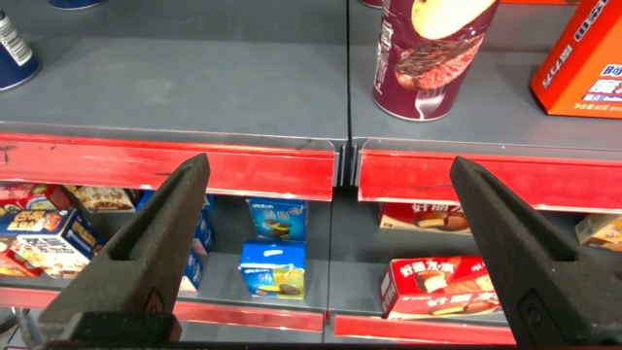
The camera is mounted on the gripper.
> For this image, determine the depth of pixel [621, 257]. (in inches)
The depth is 24.0 inches.
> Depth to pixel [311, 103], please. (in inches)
Roughly 10.3 inches from the viewpoint.
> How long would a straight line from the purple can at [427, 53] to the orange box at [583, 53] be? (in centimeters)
Best guess: 10.7 centimeters.
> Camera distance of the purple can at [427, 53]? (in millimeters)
It's about 201 millimeters away.
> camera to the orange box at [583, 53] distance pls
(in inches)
8.2 inches or so.
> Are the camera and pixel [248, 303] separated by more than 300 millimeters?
yes
